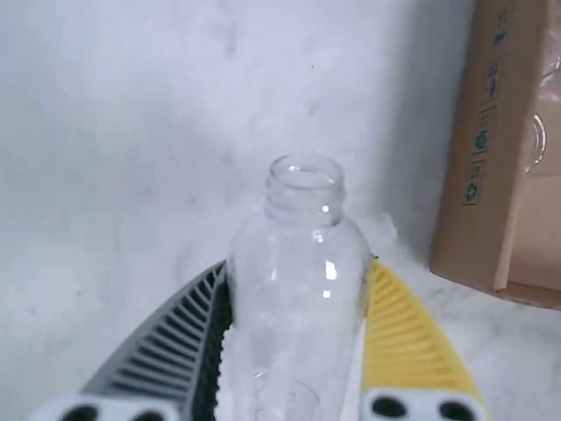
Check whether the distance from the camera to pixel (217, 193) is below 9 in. yes
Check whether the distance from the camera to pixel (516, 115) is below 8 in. yes
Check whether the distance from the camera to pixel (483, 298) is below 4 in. no
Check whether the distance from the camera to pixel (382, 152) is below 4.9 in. no
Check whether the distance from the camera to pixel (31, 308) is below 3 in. no
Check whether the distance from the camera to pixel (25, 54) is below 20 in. yes
